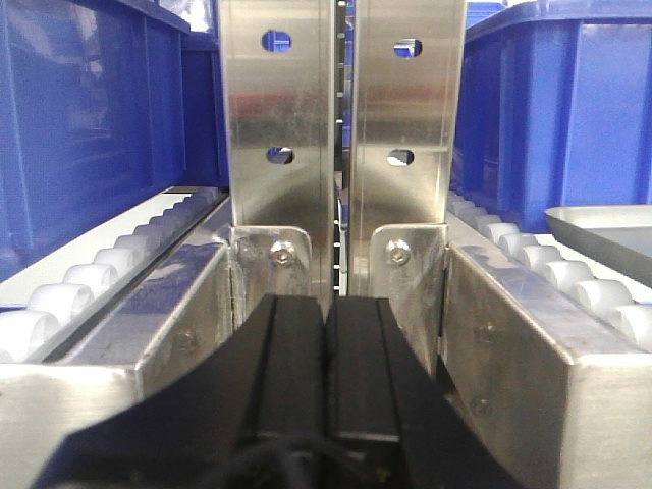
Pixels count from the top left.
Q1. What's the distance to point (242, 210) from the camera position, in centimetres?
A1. 20.8 centimetres

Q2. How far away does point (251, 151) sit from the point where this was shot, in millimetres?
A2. 213 millimetres

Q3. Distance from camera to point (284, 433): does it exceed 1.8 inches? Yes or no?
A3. yes

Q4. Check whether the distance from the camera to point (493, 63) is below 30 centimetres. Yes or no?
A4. no

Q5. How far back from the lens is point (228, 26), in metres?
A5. 0.208 metres

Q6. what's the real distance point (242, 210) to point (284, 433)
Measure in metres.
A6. 0.145 metres

